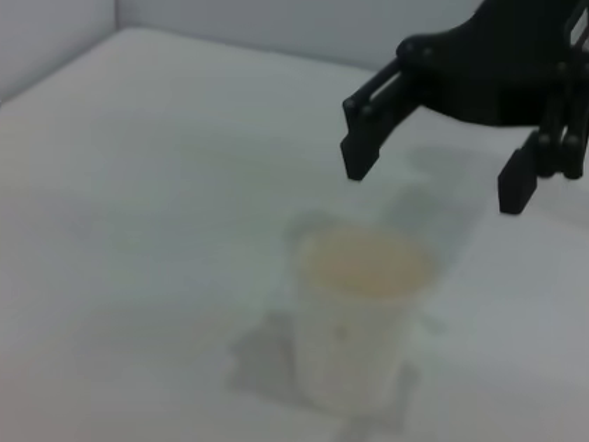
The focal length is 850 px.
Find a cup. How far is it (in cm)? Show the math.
Pixel: (361, 276)
Edges: (318, 406), (376, 230)
Apparent span = √((376 - 318)² + (406 - 230)²) = 185 px
True span ≈ 9.8 cm
Distance = focal length · true span / apparent span = 850 · 9.8 / 185 = 45.0 cm
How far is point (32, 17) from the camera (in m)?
0.739
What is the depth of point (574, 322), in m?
0.533
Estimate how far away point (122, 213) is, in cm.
59.4
